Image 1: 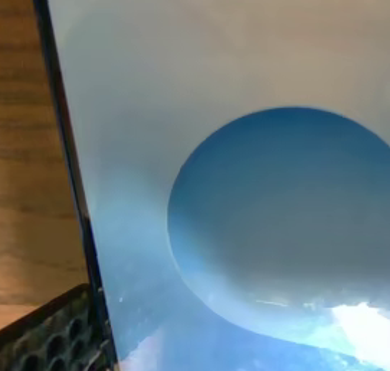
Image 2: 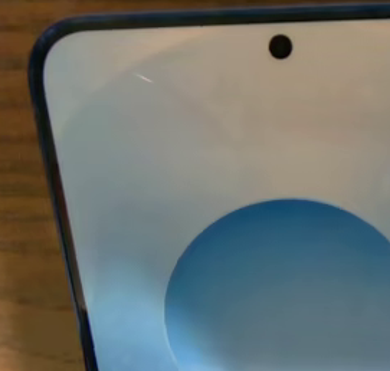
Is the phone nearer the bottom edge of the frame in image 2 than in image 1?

Yes

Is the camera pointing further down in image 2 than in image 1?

No

